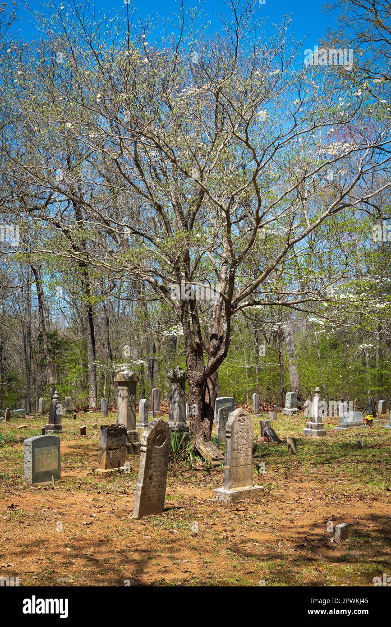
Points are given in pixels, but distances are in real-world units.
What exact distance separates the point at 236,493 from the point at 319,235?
263 inches

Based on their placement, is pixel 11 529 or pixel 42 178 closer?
pixel 11 529

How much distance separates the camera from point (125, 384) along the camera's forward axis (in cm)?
1438

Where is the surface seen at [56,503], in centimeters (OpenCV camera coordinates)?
(-227, 309, 821)

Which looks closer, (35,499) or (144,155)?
(35,499)

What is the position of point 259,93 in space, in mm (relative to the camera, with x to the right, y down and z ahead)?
(1262, -4302, 9867)

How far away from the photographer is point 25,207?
16.7m

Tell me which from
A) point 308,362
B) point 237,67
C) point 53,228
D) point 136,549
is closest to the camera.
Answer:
point 136,549

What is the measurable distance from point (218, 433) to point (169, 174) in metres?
7.13

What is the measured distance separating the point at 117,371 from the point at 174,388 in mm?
12796

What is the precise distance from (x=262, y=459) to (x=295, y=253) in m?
4.86

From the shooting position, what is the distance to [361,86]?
1046 cm

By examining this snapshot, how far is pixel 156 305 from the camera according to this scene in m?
24.8

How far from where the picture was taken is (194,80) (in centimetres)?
1134

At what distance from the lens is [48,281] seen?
15.9 meters

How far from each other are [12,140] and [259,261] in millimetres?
8922

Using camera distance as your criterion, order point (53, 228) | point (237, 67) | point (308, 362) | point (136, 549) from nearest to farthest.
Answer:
point (136, 549) < point (237, 67) < point (53, 228) < point (308, 362)

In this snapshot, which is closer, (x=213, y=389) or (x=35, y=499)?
(x=35, y=499)

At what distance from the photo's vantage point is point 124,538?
634cm

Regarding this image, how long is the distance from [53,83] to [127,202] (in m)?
3.60

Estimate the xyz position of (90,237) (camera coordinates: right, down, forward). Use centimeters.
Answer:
(-255, -186, 1225)

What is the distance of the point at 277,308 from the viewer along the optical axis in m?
18.9

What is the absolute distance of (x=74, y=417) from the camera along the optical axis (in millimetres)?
21234
